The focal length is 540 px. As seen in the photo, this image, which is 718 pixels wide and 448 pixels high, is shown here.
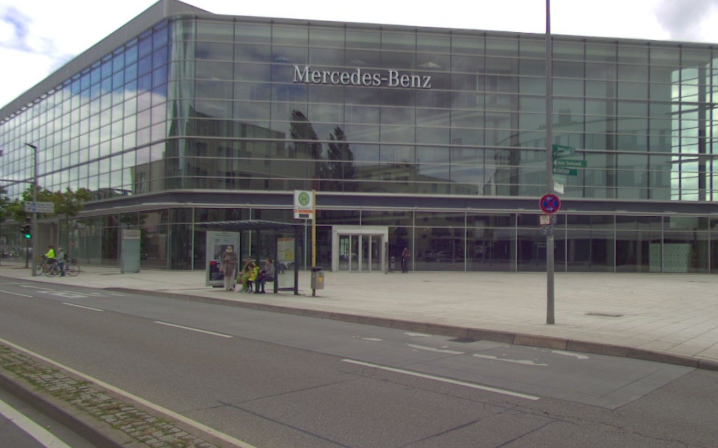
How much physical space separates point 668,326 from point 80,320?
10.7 metres

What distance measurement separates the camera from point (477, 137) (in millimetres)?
35884

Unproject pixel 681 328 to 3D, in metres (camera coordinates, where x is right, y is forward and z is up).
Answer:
(5.55, 8.76, -1.74)

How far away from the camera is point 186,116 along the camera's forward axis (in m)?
36.6

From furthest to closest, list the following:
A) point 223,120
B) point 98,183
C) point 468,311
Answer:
point 223,120 > point 98,183 > point 468,311

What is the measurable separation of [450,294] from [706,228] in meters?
51.3

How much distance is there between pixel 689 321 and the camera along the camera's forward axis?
31.3ft

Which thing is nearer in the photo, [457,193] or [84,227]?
[457,193]

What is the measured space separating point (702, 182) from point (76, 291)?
57.5m

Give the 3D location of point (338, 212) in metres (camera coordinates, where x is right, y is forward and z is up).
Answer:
(-1.35, 36.09, 0.75)

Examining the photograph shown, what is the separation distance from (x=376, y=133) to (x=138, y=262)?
17.3 m

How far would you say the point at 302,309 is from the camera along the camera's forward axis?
42.9ft

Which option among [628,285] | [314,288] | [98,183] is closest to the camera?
[314,288]

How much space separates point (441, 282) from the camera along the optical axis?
21.7 m

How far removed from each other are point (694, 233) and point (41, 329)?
65899mm

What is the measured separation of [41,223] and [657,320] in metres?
61.7

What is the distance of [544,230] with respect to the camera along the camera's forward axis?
195 feet

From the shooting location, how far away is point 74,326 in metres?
9.78

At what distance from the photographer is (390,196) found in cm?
3616

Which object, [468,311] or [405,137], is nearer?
[468,311]

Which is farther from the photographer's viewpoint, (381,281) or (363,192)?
(363,192)

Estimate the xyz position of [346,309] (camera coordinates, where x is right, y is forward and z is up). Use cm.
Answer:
(-27, 1247, -193)

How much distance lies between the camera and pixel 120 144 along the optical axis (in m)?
41.7
